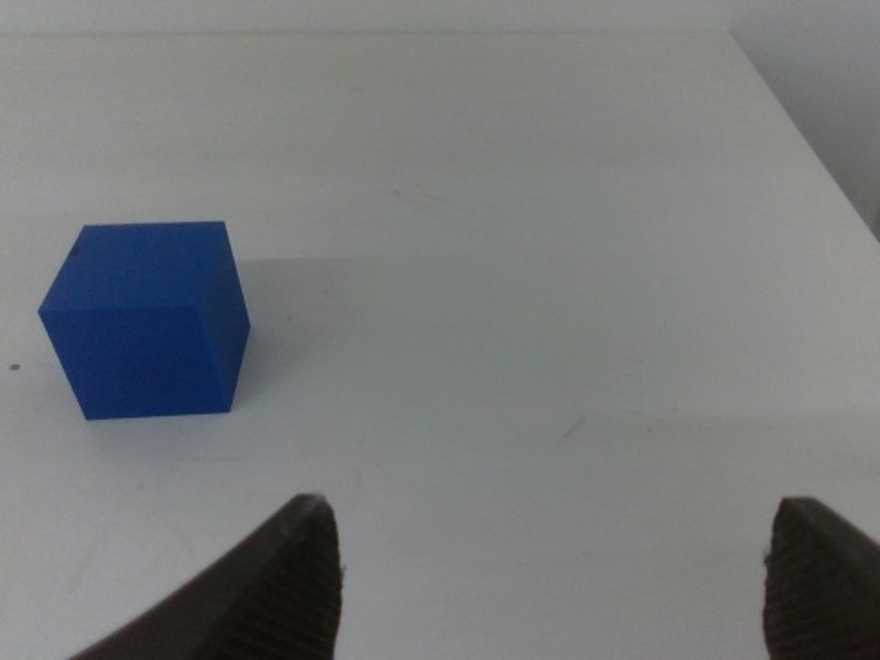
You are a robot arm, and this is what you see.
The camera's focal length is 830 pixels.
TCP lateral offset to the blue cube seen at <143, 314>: Left: 12.8 cm
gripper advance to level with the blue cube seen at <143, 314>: 15.7 cm
